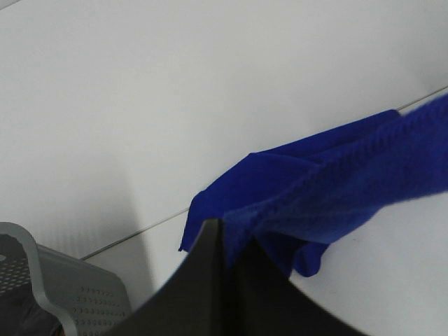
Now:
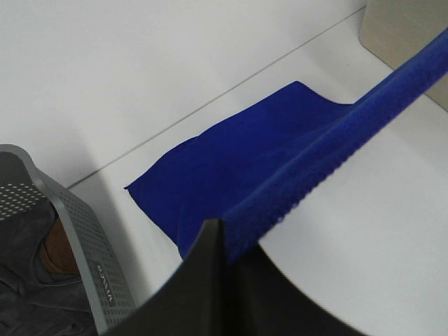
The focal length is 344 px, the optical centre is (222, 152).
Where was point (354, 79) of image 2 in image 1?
out of view
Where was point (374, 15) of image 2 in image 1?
out of view
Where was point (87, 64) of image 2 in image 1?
[147, 91]
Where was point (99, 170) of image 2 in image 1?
[142, 231]
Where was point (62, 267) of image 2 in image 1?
out of view
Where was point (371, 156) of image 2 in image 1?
out of view
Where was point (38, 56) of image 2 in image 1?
[94, 76]
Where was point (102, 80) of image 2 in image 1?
[161, 114]
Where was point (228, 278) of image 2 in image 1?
on the gripper
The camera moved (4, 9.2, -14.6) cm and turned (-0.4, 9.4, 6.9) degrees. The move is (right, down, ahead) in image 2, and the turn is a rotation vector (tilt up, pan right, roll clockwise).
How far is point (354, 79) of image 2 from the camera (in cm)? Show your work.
Same point in image 1: out of view, so can't triangulate
Depth by eye: about 61.2 cm
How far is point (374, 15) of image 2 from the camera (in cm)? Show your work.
Same point in image 1: out of view, so can't triangulate
Depth by eye: about 56.2 cm
